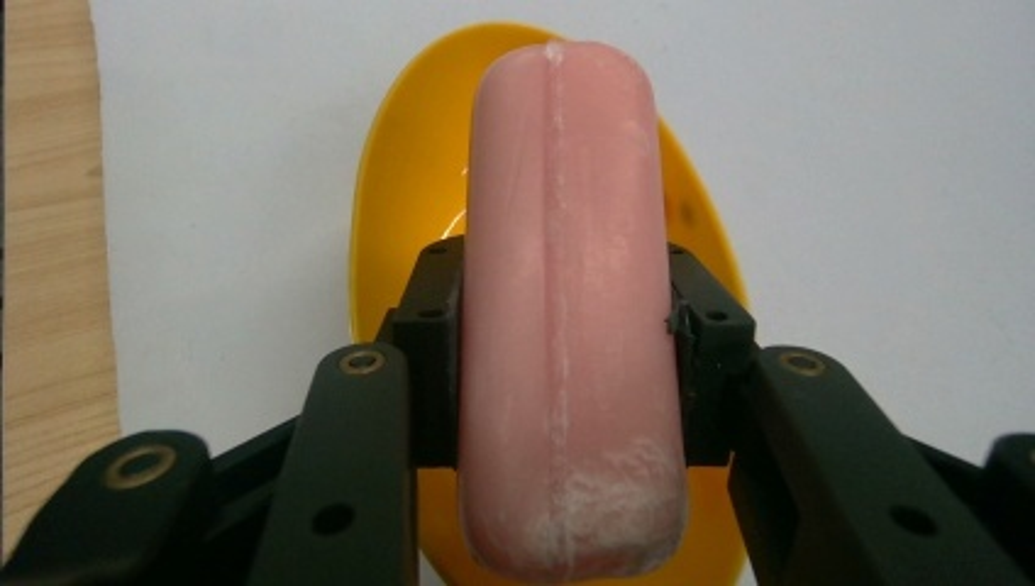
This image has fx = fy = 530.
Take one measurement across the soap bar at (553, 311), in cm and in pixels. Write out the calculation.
Physical span: about 2.7 cm
Edge pixels: (463, 317), (670, 304)
Apparent span = sqrt((670 - 463)^2 + (317 - 304)^2) = 207 px
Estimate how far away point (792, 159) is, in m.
0.18
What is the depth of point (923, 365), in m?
0.16
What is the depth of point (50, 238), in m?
0.17
